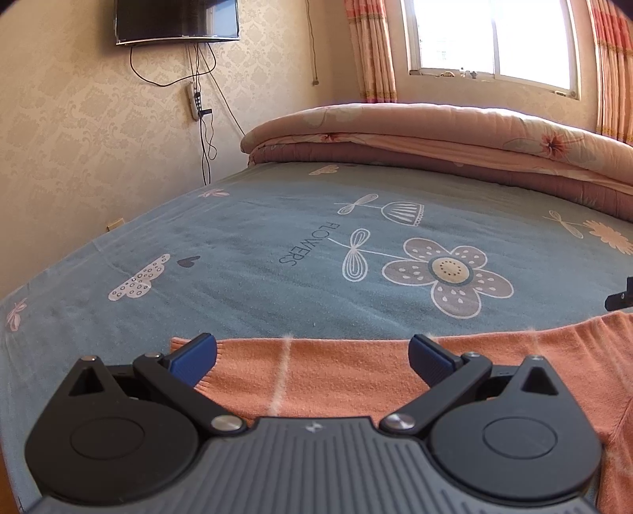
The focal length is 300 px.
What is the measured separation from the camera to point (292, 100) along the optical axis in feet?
6.18

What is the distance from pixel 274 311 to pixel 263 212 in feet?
1.03

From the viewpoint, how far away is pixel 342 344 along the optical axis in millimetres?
267

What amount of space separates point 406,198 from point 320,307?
36.7 centimetres

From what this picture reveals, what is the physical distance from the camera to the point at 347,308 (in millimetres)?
320

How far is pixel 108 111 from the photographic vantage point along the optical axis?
36.04 inches

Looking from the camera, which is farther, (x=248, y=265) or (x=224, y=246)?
(x=224, y=246)

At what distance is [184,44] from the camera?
3.530 ft

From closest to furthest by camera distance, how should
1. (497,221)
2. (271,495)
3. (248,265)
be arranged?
(271,495), (248,265), (497,221)

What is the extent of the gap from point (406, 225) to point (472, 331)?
0.25m

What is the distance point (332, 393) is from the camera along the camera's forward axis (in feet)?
0.75

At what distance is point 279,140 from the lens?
0.98m

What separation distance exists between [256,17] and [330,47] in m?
0.86

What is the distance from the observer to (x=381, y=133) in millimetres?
785

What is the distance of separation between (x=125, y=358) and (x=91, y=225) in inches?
42.37

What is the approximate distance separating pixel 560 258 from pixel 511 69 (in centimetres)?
218.9

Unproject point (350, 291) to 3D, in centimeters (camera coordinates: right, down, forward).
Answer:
(4.4, 2.9, 34.6)

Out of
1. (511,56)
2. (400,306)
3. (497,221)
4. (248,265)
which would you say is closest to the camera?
(400,306)

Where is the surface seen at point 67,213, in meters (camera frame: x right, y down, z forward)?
(-1.021, -0.222, 0.893)

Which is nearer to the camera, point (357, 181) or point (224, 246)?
point (224, 246)

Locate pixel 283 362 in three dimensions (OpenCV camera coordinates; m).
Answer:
(-0.027, 0.087, 0.258)

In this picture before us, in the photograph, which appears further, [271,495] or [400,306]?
[400,306]

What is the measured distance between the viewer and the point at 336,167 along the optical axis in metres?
0.85
